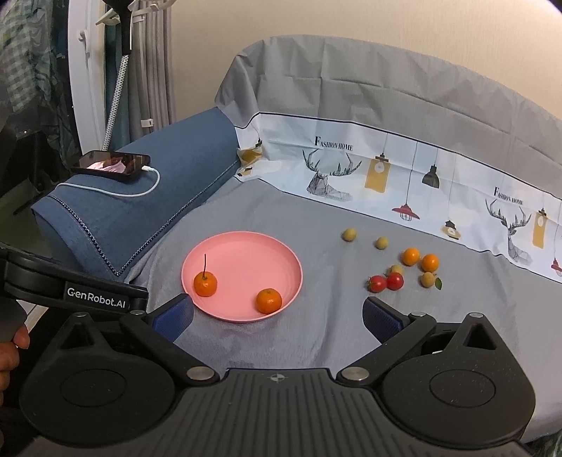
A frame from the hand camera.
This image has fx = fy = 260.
Question: Is the breadth of the pink plate smaller than 14 cm?
Answer: no

Question: Please estimate how far the phone near (111, 165) lies from the pink plate near (245, 252). Use centimeters.
Answer: 30 cm

Question: Report the depth value at the blue sofa armrest. Use centimeters.
Answer: 41 cm

Question: How far from the camera would you say the phone is, in centimeters?
Answer: 39 cm

Question: Now find how far the blue sofa armrest near (139, 211) is from the printed cloth backrest near (404, 175). Use centimeters.
Answer: 70 cm

